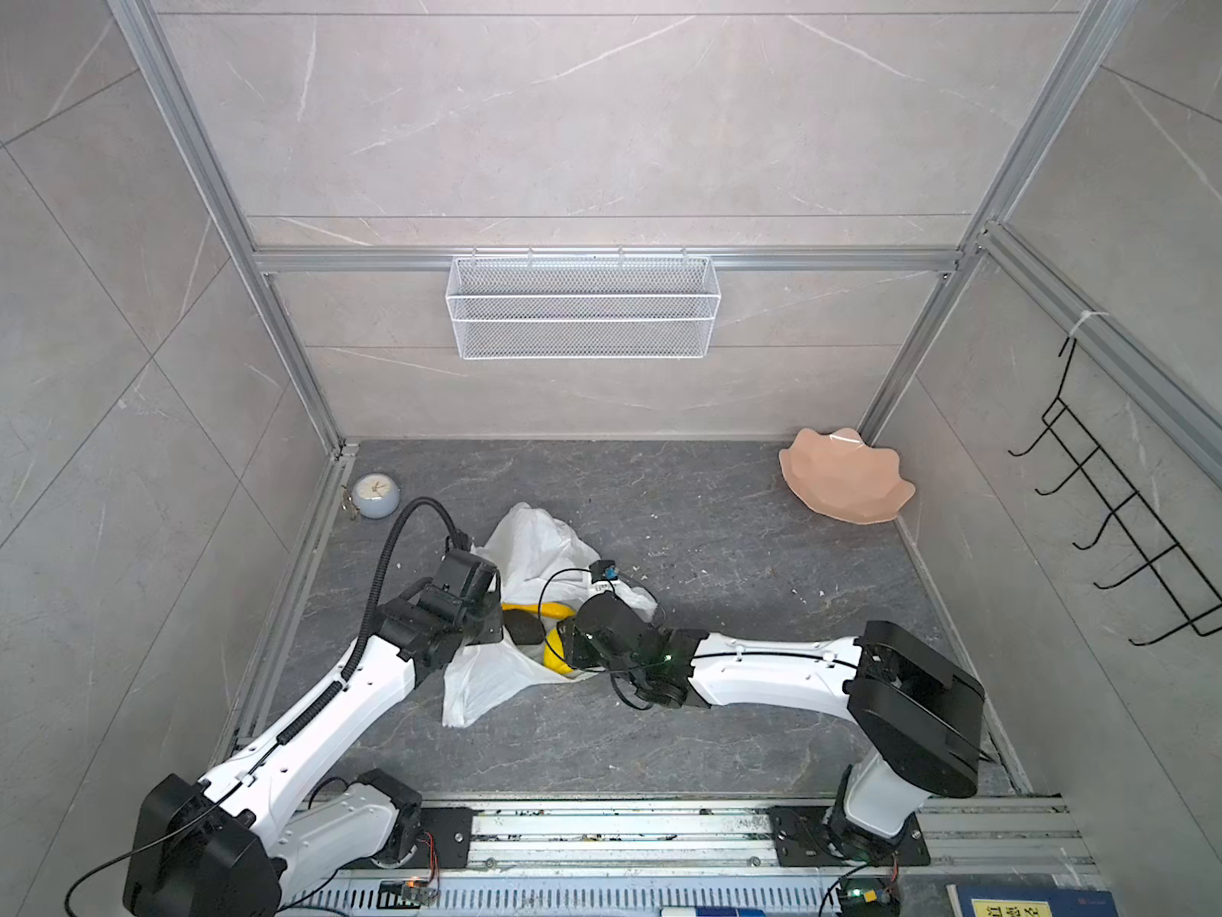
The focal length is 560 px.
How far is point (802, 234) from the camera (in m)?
0.919
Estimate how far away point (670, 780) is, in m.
0.800
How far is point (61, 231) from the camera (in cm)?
61.0
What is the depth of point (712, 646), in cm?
60.9
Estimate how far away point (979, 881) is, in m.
0.714
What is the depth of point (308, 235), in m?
0.916
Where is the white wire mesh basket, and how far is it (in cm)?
(675, 314), 89.6 cm
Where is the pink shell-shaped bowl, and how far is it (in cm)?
(848, 479), 114.1 cm
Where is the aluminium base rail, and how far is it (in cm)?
(554, 838), 76.1 cm
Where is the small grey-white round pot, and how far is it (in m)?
(373, 494), 1.081 m
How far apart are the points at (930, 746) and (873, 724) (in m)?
0.041
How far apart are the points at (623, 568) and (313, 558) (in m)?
0.589
